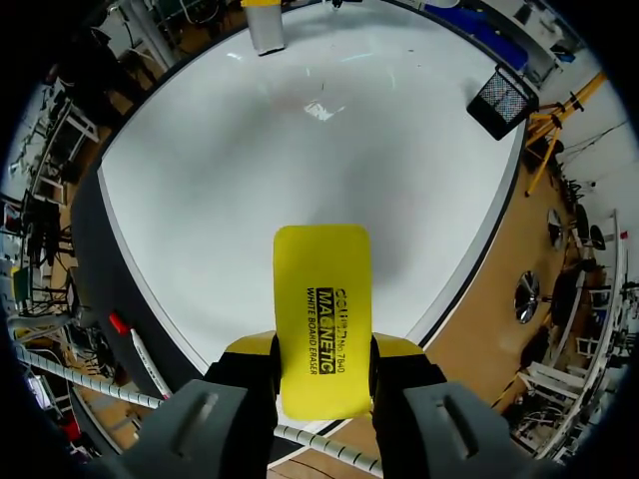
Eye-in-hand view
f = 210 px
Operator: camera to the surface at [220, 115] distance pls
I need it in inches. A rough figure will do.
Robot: 8 in
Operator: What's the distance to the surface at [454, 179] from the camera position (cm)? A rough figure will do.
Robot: 20 cm
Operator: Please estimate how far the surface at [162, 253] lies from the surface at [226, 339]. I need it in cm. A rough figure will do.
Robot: 12 cm
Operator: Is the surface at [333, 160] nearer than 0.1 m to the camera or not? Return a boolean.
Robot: false
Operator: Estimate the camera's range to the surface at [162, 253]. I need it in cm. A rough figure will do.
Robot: 19 cm
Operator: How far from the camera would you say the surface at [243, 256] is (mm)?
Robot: 189 mm
